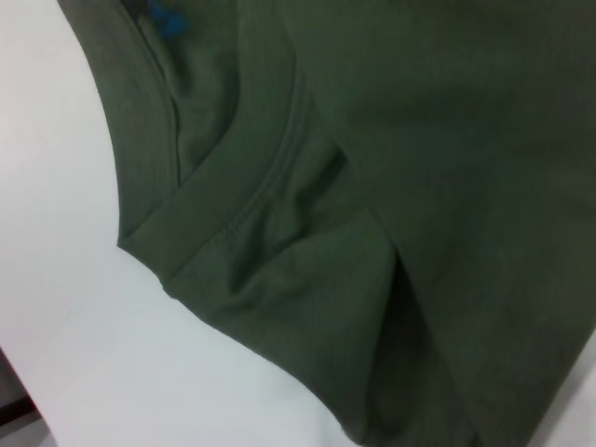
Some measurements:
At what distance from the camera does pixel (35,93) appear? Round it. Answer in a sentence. The estimated depth of pixel (35,93) from the camera is 22 centimetres.
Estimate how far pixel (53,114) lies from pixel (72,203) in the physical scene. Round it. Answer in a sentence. The straight-line distance between pixel (72,203) and pixel (53,114) is 4 centimetres.
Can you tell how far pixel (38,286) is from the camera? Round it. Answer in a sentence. From the viewpoint of this photo, pixel (38,286) is 23 centimetres away.
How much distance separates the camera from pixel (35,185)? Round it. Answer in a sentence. Pixel (35,185) sits 23 centimetres from the camera.
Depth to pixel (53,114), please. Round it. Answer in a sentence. Pixel (53,114) lies at roughly 22 centimetres from the camera.
